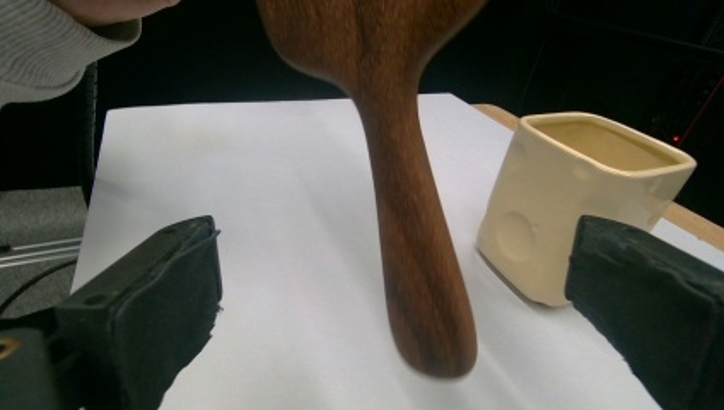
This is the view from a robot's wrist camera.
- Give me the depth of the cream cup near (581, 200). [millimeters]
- Somewhere near 203mm.
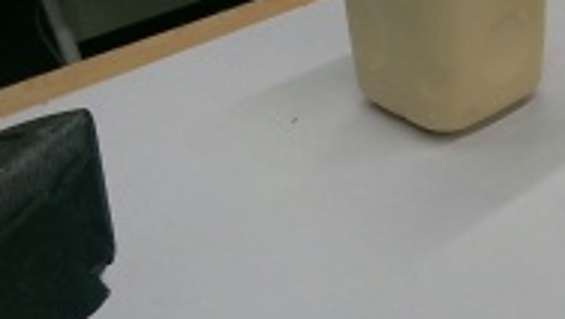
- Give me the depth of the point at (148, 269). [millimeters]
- Somewhere near 283mm.
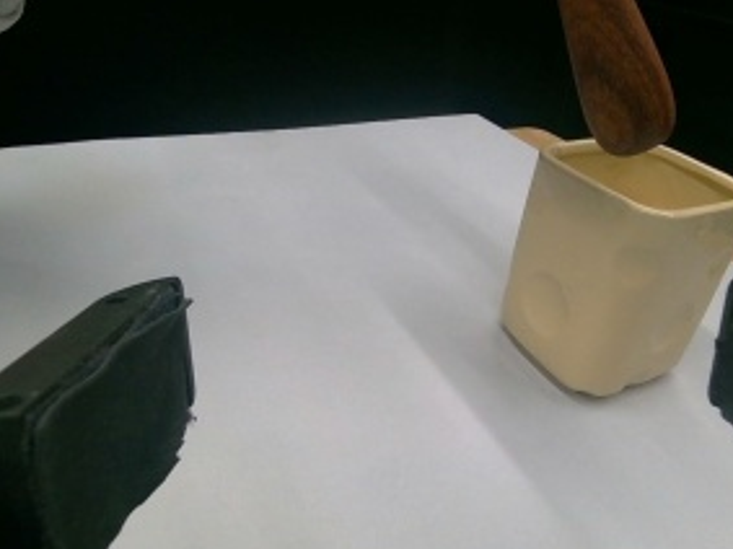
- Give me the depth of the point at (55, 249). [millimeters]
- Somewhere near 358mm.
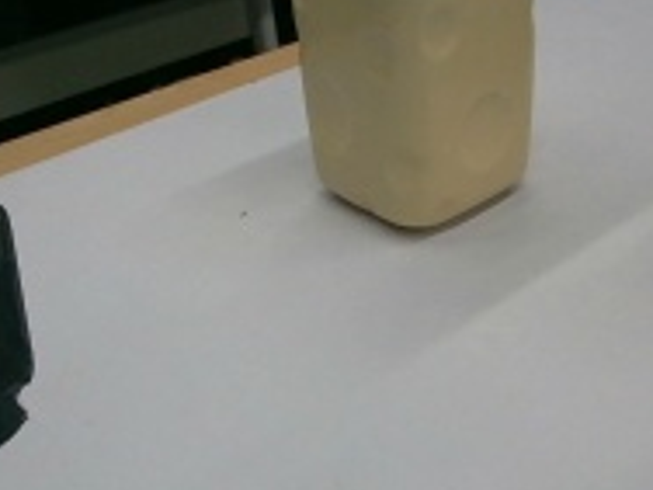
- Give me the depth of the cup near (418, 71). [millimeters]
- Somewhere near 286mm.
